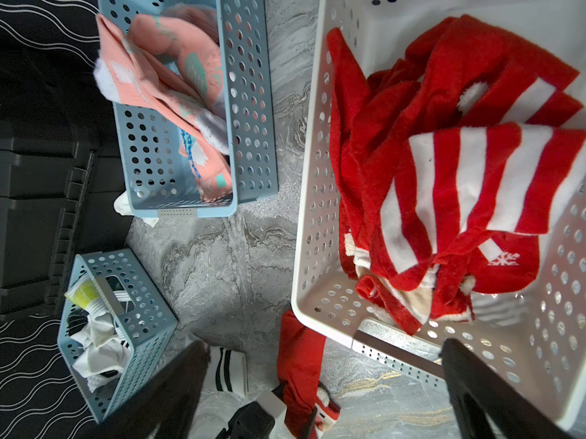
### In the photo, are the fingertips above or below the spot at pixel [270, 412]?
Above

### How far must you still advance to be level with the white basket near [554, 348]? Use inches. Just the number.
2.2

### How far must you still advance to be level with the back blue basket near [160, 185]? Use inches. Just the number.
11.4

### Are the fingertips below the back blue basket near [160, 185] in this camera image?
Yes

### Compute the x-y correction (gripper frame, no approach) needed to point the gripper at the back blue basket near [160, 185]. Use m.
0.258 left; 0.042 down

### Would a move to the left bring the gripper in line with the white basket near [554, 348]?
No

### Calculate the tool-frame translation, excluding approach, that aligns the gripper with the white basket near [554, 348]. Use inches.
6.4 right; 2.8 down

